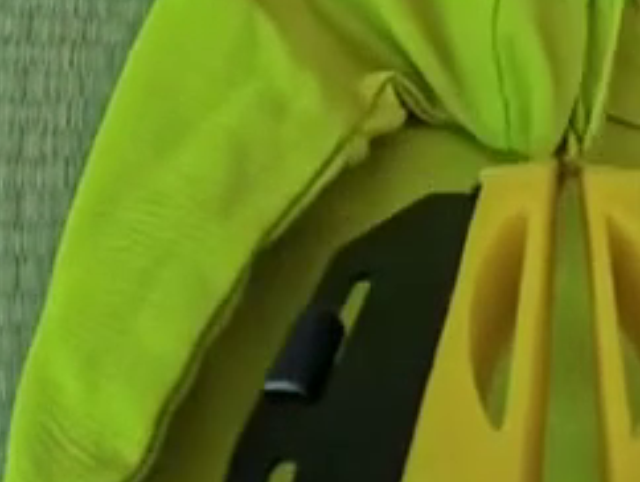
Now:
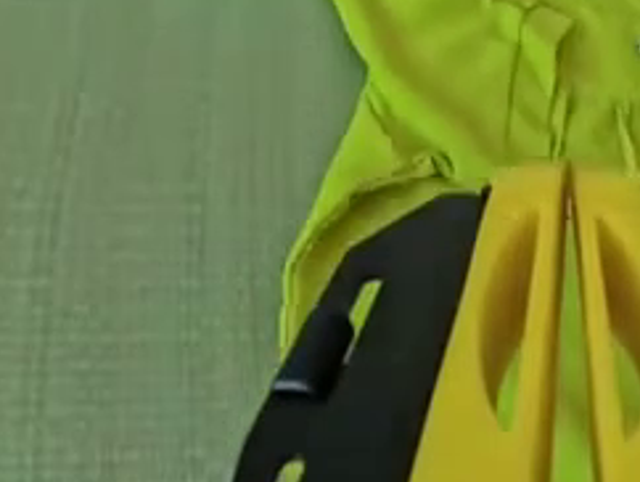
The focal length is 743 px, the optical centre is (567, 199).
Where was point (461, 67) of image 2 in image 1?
out of view
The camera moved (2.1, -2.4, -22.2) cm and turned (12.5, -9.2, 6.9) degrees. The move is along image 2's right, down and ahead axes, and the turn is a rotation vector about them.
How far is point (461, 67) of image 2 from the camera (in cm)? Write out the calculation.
In image 1: out of view, so can't triangulate
Estimated depth ≈ 48.9 cm
